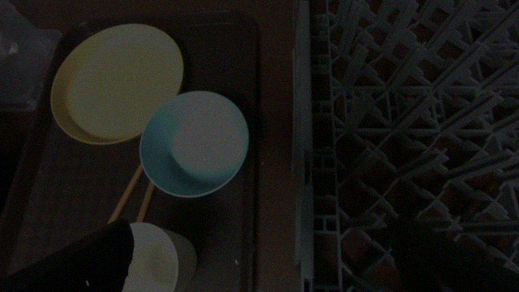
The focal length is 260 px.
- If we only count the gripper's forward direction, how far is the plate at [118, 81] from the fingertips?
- 299 mm.
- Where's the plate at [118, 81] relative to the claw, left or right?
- Left.
